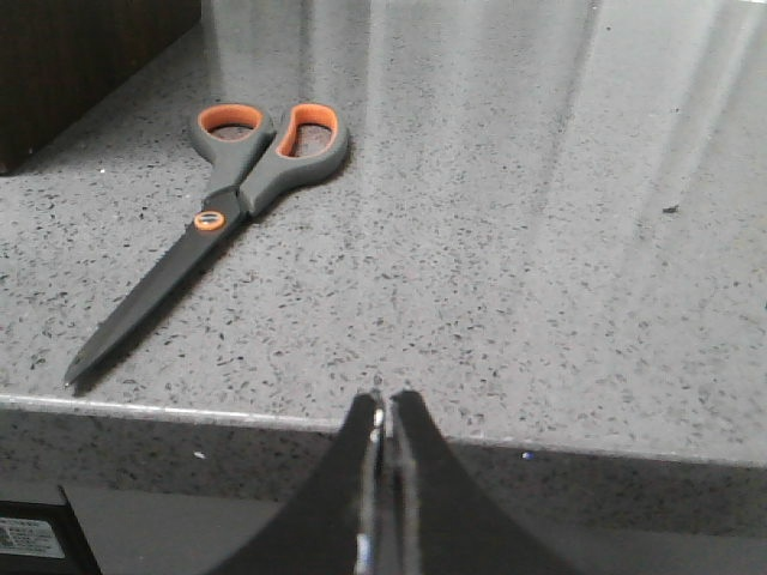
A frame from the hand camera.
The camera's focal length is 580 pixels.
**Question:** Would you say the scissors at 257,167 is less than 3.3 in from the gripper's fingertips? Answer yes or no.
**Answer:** no

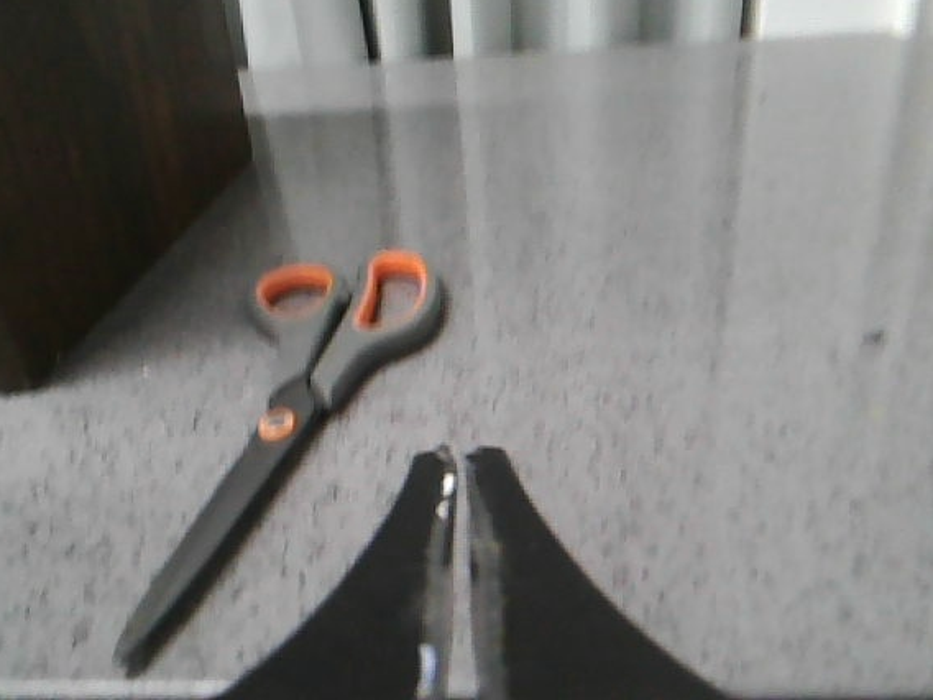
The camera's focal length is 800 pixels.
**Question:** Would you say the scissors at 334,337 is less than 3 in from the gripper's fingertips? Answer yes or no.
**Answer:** no

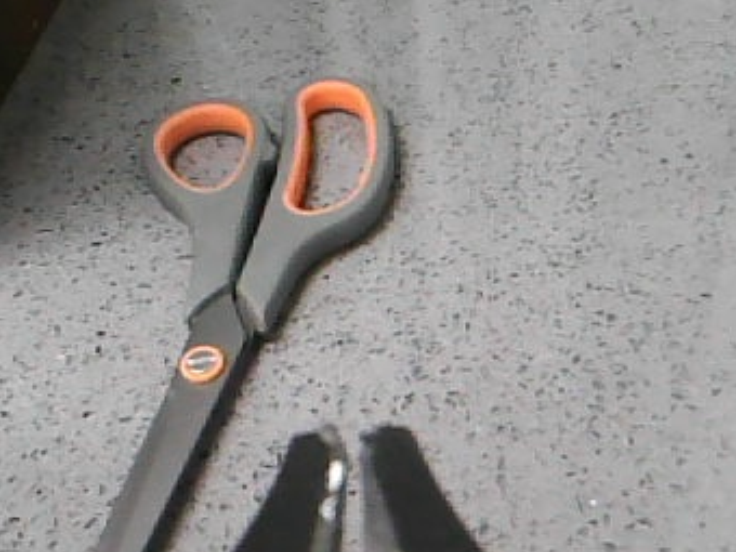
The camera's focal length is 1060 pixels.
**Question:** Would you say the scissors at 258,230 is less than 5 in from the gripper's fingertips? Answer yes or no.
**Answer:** no

